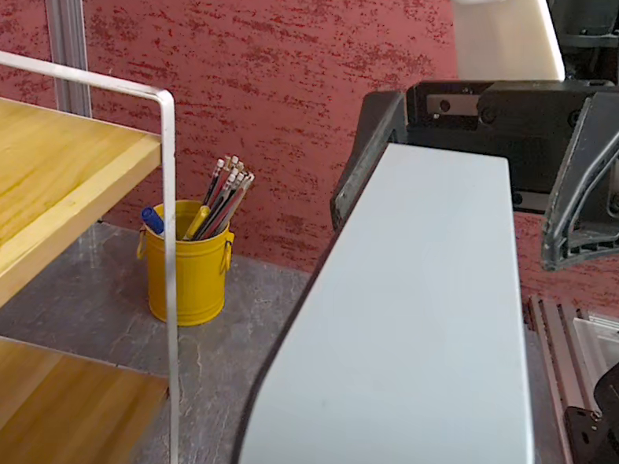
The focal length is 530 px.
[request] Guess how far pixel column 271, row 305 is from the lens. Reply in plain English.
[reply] Pixel column 271, row 305 is at a depth of 0.727 m.
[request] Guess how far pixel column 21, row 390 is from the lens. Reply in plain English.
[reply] Pixel column 21, row 390 is at a depth of 0.368 m.
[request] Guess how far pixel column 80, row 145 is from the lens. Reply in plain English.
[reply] Pixel column 80, row 145 is at a depth of 0.278 m.
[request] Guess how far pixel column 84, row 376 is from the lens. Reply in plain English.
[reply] Pixel column 84, row 376 is at a depth of 0.383 m.
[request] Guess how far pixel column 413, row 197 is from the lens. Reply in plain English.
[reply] Pixel column 413, row 197 is at a depth of 0.127 m.
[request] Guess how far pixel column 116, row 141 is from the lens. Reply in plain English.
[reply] Pixel column 116, row 141 is at a depth of 0.288 m.
